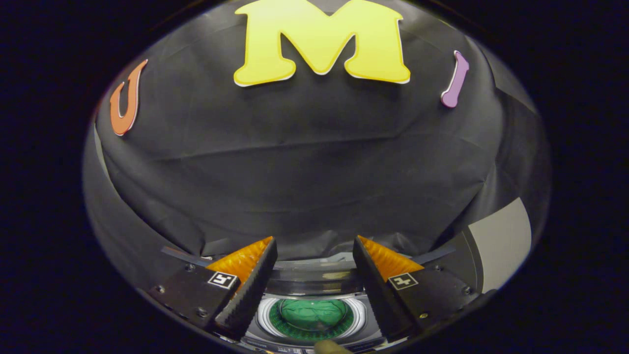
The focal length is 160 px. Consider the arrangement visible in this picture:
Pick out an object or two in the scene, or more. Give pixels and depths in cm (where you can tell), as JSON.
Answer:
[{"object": "black cloth wall", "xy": [304, 166], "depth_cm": 42.4}, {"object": "pale grey panel", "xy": [501, 241]}, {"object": "washing machine", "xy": [314, 299]}]

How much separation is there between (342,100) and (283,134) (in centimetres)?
15.9

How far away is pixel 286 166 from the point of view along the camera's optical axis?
0.414 meters

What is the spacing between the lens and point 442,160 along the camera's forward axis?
0.473 metres

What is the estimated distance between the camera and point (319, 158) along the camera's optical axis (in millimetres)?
408

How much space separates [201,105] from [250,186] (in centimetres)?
30.6

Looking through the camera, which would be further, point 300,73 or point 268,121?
point 268,121

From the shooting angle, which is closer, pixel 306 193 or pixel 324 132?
pixel 324 132

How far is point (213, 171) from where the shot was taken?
1.262ft

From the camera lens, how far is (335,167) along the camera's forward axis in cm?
44.0

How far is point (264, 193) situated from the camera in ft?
1.595

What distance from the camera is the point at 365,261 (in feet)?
0.348

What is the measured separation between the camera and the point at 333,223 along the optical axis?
26.63 inches

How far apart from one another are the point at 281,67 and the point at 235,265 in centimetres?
33.8

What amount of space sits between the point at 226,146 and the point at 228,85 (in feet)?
0.563

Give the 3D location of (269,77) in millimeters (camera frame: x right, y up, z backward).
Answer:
(-94, 220, -229)

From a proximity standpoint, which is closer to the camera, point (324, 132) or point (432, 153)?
point (324, 132)

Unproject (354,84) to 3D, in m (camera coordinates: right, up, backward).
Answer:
(0.073, 0.225, -0.267)
